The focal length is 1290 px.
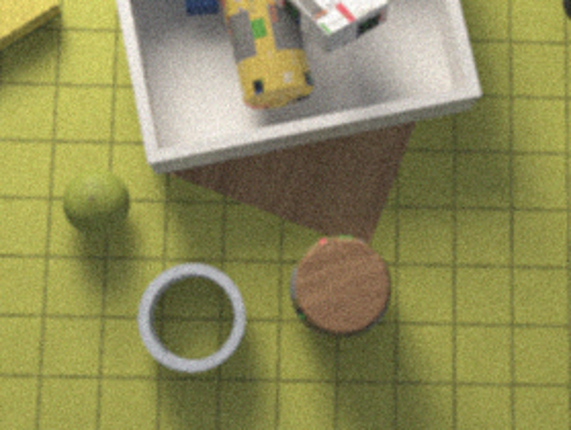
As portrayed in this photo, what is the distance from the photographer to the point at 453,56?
3.842 ft

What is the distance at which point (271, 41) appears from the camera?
1.143m

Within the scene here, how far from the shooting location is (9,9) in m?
1.181

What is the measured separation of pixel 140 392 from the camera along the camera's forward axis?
1181 mm

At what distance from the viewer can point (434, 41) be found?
121.2cm

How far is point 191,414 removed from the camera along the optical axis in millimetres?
1179

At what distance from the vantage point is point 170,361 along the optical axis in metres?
1.136

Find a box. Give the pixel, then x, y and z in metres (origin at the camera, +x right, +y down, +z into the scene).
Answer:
[330,1], at (0.039, -0.187, 1.113)

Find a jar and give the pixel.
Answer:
(340, 287)

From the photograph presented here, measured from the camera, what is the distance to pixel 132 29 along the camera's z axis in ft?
3.729
